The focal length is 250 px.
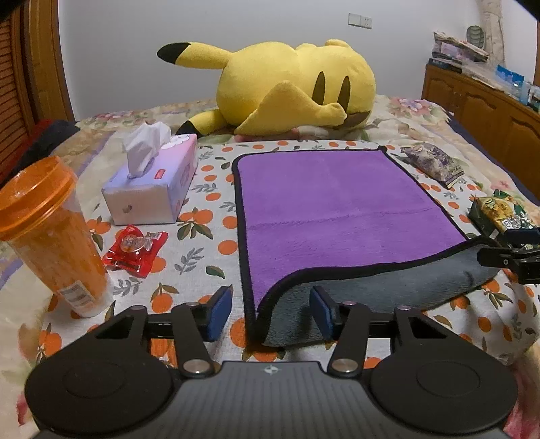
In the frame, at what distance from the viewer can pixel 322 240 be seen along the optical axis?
0.865 ft

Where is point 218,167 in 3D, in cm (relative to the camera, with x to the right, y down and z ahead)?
(-8.8, -10.8, 39.5)

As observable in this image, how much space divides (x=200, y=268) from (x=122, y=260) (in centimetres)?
8.9

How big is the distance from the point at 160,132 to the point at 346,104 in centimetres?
41.2

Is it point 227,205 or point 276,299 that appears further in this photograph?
point 227,205

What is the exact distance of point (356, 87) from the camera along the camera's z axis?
48.5cm

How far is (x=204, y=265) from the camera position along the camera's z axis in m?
0.242

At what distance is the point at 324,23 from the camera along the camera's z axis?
44.84 inches

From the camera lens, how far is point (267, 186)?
33.9 centimetres

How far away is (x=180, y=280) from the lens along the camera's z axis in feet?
0.744

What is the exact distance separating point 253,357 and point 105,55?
183.6 cm

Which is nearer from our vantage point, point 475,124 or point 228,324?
point 228,324

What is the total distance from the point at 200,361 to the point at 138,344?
0.023 metres

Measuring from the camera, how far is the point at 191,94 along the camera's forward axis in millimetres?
1376

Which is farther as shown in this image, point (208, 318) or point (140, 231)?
point (140, 231)

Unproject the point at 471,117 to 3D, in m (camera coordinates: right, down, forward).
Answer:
(1.251, -0.729, 1.072)

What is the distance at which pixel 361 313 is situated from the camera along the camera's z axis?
0.090m

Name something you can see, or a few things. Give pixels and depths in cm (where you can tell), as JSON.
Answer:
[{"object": "orange cup", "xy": [50, 233]}, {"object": "orange-print cloth", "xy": [209, 249], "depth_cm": 25.8}, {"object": "tissue box", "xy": [151, 182], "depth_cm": 25.3}, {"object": "red candy packet", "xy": [135, 249], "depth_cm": 23.5}, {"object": "grey strip", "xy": [371, 301]}, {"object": "yellow plush", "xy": [290, 88], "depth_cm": 40.7}]
